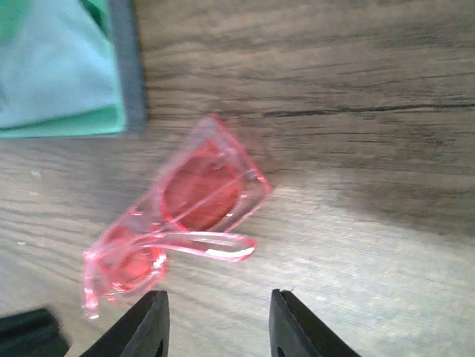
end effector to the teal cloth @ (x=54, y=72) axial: 0.113 m
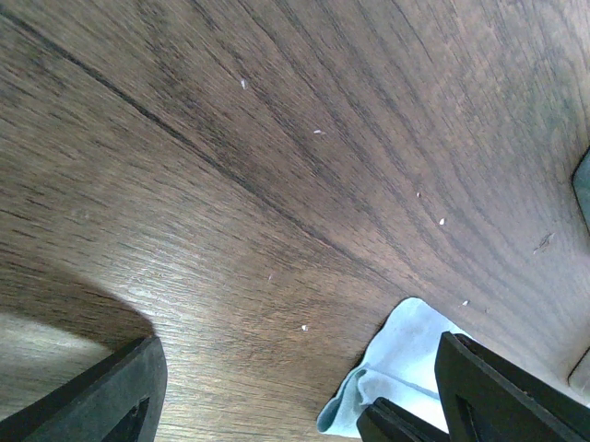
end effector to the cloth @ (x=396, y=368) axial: 0.059 m
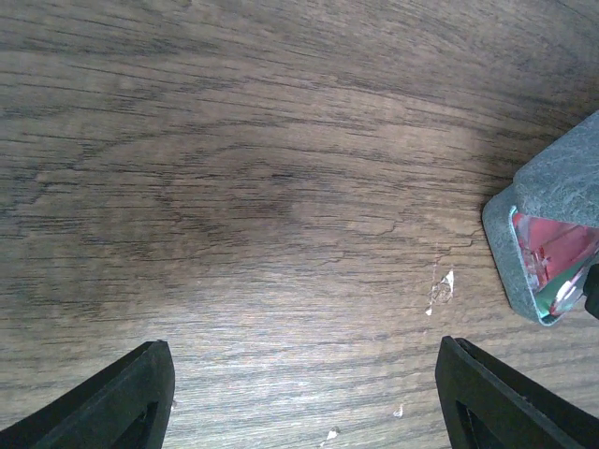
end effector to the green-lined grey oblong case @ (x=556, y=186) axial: 0.053 m
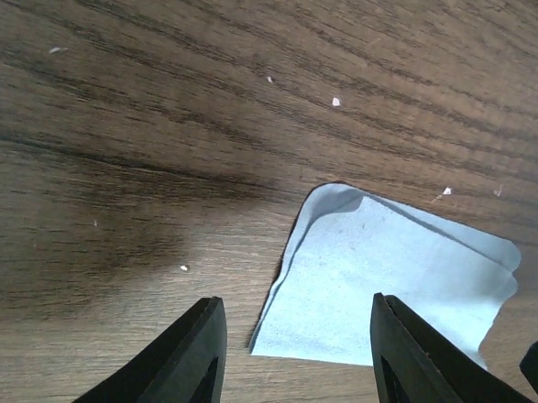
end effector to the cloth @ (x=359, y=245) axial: 0.046 m
